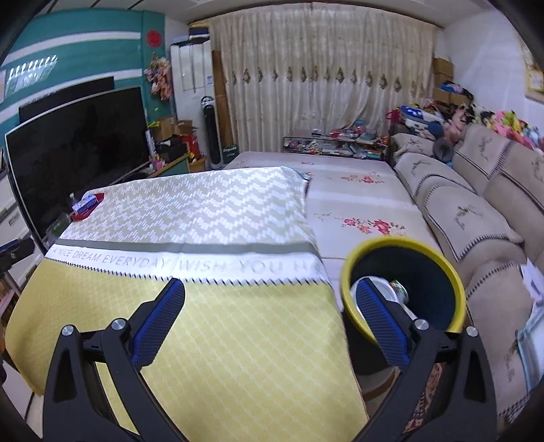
Input: What distance is the surface at column 367, row 220 from the camera at?
Output: Around 1.21 m
Input: How distant is the surface at column 318, row 103 from the surface at column 411, row 167?
Output: Around 1.59 m
Input: Along the viewing direction, how far away is the surface at column 383, row 262?
Output: Around 0.36 m
Input: I want to know how far the surface at column 198, row 61 is from the camera.
Output: Around 1.87 m
